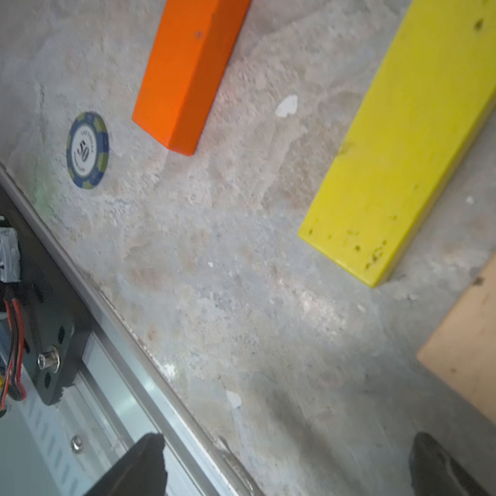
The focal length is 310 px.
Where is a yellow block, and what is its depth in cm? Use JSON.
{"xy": [476, 18], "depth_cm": 7.3}
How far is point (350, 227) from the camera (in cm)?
9.0
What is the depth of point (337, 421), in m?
0.11
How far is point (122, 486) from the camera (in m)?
0.07
